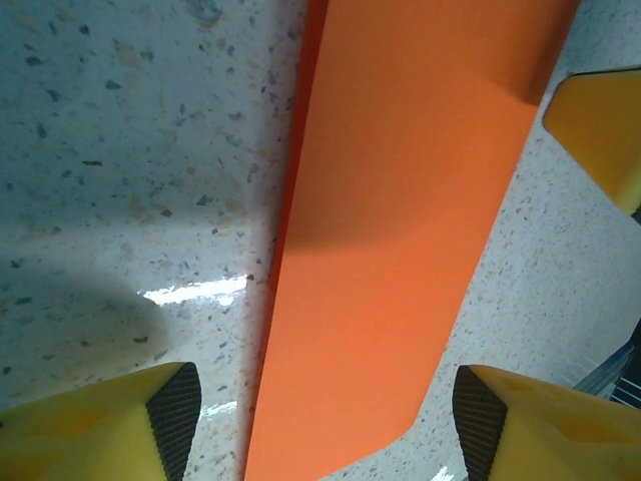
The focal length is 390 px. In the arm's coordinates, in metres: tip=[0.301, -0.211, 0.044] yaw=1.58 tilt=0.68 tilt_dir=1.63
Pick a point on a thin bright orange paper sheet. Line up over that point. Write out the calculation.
Thin bright orange paper sheet: pixel (424, 97)
Spot straight below the gripper: (261, 321)
Error right in the picture: about 0.052 m
Error up in the picture: about 0.061 m
Picture right, in the arm's axes = (cos(yaw), sin(yaw)) = (cos(1.58), sin(1.58)) = (-0.009, 1.000)
Picture up, in the arm's axes = (-sin(yaw), cos(yaw)) = (-1.000, -0.009)
Move = error right * picture right + error up * picture up = 0.052 * (-0.009, 1.000) + 0.061 * (-1.000, -0.009) = (-0.061, 0.051) m
New position = tip + move = (0.301, -0.211) + (-0.061, 0.051) = (0.240, -0.160) m
Distance to move = sqrt((-0.061)^2 + 0.051^2) = 0.080 m
Lined up to begin with (within 0.02 m)? 0.080 >= 0.02, so no
